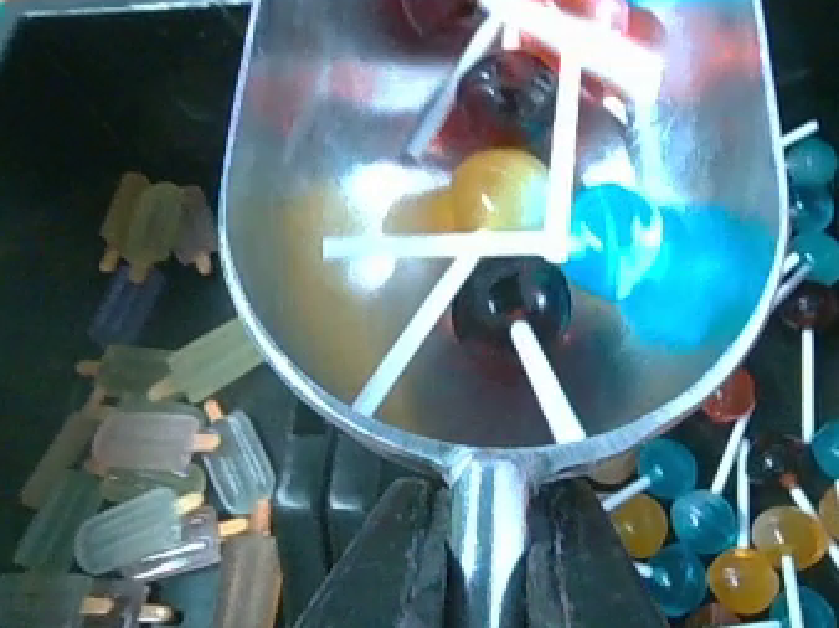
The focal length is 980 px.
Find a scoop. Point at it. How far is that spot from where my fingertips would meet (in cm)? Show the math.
Where the fingertips would meet: pixel (493, 539), depth ≈ 9.5 cm
Scoop: pixel (450, 351), depth ≈ 11.7 cm
Ahead = object depth − fingertip depth = 11.7 − 9.5 = 2.2 cm
Right of the fingertips ≈ -0.5 cm
Down from the fingertips ≈ -1.5 cm
Distance = √(ahead² + right² + down²) = √(2.2² + (-0.5)² + (-1.5)²) = 2.7 cm
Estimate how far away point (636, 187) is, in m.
0.125
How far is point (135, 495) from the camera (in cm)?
25.5
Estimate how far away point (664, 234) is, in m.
0.120
